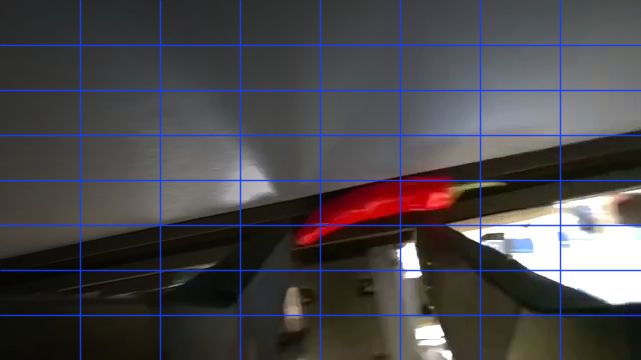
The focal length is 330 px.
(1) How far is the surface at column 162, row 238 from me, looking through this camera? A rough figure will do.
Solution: 11 cm
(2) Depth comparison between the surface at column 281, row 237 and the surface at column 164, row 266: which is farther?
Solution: the surface at column 164, row 266
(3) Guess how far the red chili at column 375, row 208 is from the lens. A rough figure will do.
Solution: 10 cm
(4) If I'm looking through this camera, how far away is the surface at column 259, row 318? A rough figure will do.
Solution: 7 cm
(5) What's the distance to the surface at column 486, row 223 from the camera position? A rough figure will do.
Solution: 11 cm
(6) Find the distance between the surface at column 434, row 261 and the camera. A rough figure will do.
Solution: 9 cm
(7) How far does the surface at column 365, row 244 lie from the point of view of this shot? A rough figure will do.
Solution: 11 cm
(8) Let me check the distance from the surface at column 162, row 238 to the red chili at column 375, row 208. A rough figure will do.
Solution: 8 cm
